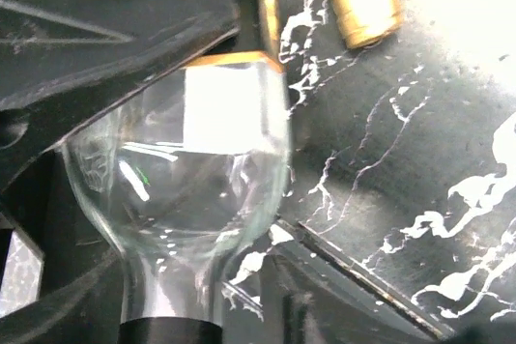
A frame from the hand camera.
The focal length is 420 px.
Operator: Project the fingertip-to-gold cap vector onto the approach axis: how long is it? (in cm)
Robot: 12.3 centimeters.
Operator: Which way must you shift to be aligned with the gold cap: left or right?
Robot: Right.
